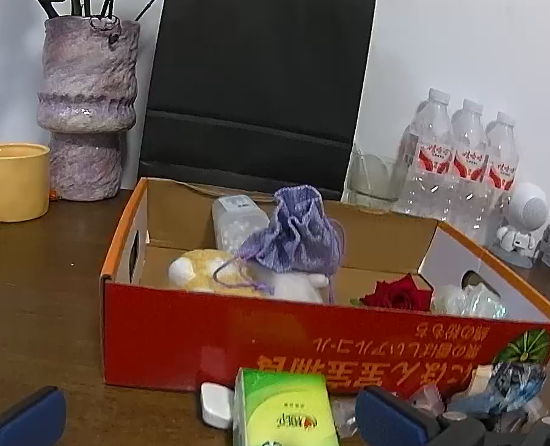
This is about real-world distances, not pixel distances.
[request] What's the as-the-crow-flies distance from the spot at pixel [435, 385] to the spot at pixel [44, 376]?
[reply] The actual distance between the spot at pixel [435, 385] and the spot at pixel [44, 376] is close to 25.1 cm.
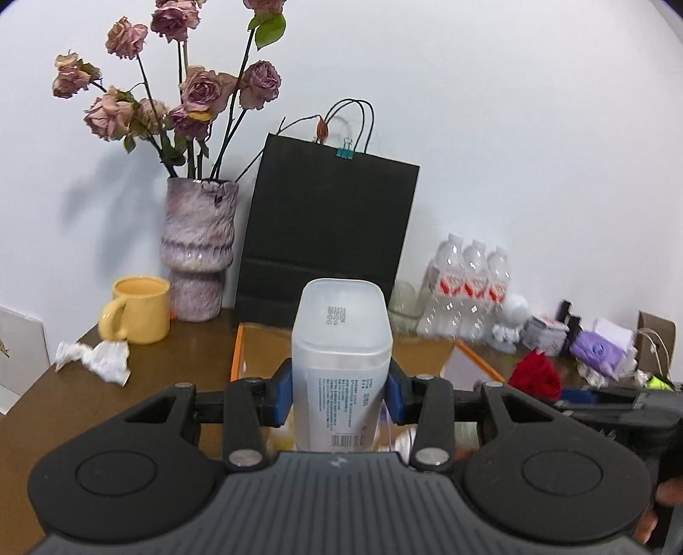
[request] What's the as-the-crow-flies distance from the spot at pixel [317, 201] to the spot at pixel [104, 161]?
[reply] The actual distance between the spot at pixel [317, 201] and the spot at pixel [104, 161] is close to 47.7 cm.
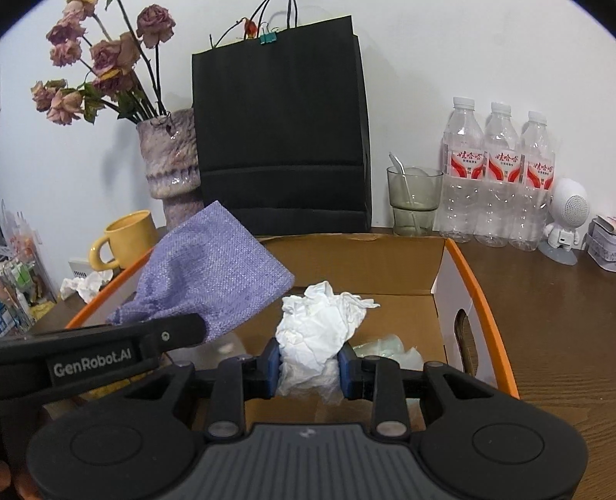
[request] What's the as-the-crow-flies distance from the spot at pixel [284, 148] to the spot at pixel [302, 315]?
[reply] The actual distance between the spot at pixel [284, 148] and the spot at pixel [302, 315] is close to 28.8 cm.
